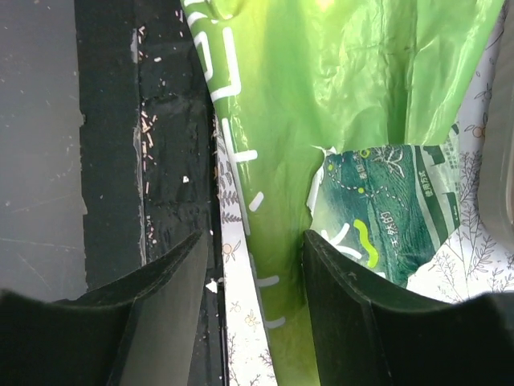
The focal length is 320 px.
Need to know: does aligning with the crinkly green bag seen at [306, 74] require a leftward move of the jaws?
No.
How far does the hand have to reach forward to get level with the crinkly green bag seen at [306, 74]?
Around 1.2 in.
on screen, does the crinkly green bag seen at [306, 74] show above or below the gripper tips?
Above.
